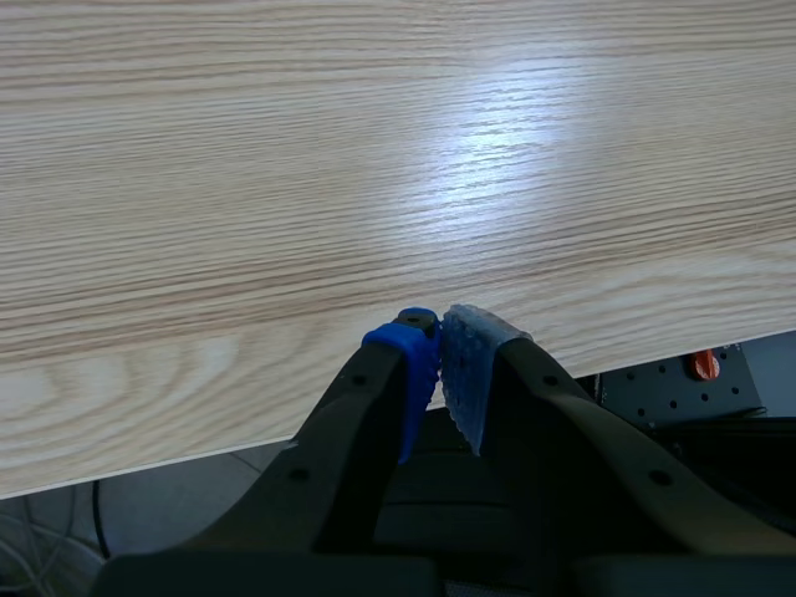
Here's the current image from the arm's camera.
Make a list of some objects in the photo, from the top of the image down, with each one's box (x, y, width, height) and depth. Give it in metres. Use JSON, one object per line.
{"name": "black perforated metal plate", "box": [601, 345, 160, 83], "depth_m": 0.394}
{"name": "orange knob", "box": [689, 349, 31, 32], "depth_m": 0.397}

